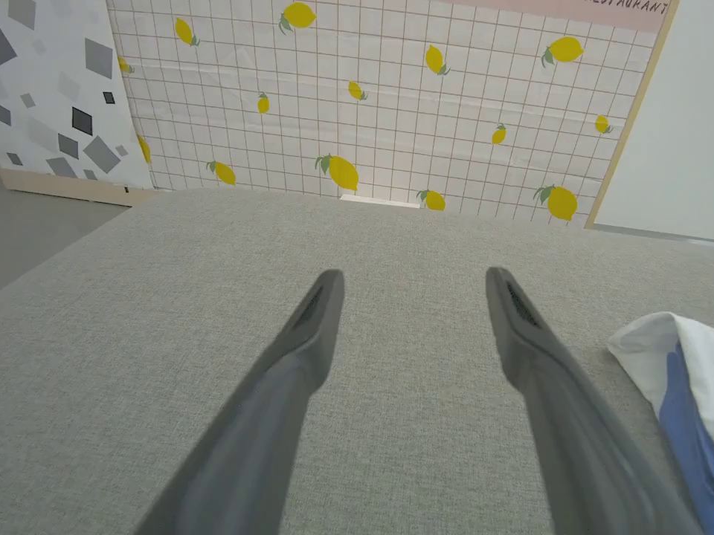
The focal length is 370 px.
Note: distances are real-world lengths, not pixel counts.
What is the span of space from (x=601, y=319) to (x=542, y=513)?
6.97 inches

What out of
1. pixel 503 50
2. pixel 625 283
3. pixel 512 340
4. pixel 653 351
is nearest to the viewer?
pixel 512 340

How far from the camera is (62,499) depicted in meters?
0.200

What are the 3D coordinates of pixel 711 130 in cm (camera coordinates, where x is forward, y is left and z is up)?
(86.1, -98.7, 38.4)

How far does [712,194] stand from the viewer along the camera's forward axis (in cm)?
95.0

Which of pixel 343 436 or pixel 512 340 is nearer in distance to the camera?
pixel 512 340

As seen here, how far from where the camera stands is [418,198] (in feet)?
3.265

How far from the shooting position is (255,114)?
967 millimetres

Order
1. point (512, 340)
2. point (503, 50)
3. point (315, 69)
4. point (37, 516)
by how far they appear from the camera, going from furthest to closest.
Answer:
point (315, 69) → point (503, 50) → point (37, 516) → point (512, 340)

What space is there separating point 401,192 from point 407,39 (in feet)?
1.216

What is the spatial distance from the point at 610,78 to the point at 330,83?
0.650 meters

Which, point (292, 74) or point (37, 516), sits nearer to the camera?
point (37, 516)

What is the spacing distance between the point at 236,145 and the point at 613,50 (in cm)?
95.5

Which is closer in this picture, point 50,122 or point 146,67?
point 146,67

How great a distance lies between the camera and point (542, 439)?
0.067 m

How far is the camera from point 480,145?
879 mm

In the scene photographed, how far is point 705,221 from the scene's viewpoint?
99.6cm

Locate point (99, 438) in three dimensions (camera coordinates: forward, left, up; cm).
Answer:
(22.5, 14.7, -9.8)

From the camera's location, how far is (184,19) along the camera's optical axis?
2.846ft

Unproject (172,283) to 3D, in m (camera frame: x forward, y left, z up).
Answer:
(0.339, 0.160, -0.013)

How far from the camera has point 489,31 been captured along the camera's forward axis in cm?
74.0

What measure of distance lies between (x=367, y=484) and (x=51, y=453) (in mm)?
177

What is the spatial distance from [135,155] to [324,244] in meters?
0.996
